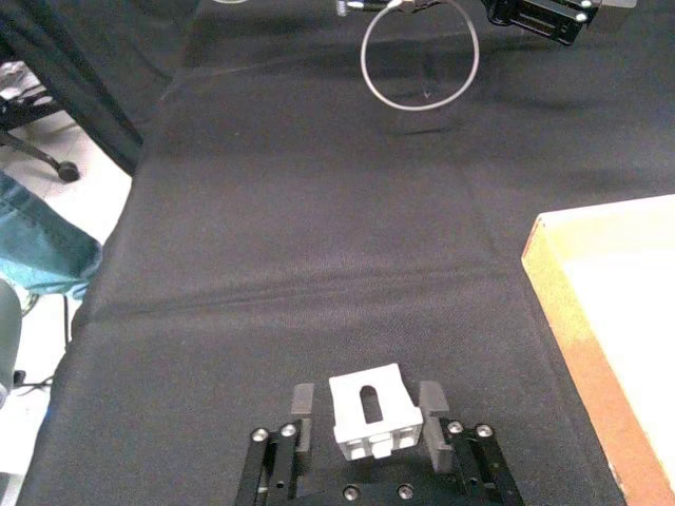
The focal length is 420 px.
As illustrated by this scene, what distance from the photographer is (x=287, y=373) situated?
219mm

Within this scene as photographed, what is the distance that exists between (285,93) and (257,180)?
0.358ft

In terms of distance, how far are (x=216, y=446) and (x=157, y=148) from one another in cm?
24.9

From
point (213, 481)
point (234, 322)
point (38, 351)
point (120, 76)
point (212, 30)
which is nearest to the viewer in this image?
point (213, 481)

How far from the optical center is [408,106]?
0.340 meters

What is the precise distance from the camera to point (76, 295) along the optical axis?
104.5 cm

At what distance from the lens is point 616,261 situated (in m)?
0.239

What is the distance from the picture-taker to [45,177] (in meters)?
1.578

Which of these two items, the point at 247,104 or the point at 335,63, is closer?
the point at 247,104

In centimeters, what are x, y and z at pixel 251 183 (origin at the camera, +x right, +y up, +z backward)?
(-6.3, 5.2, -30.7)

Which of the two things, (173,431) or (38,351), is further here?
(38,351)

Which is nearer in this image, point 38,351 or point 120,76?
point 120,76

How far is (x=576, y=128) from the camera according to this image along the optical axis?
31.0 cm

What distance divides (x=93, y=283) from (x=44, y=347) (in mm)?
1025

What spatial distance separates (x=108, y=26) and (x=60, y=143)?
108.1 cm

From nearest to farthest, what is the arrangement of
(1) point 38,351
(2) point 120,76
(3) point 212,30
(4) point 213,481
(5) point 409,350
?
(4) point 213,481 → (5) point 409,350 → (3) point 212,30 → (2) point 120,76 → (1) point 38,351

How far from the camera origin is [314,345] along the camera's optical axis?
22.8 centimetres

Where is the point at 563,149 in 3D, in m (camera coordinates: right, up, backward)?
(0.164, 0.076, -0.298)

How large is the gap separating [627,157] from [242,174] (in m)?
0.276

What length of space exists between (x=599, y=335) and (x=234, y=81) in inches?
14.05

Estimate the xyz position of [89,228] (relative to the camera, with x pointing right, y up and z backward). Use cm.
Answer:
(-82.0, 8.5, -136.6)

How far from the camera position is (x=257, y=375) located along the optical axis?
22.0 centimetres

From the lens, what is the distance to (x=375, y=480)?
18.6cm
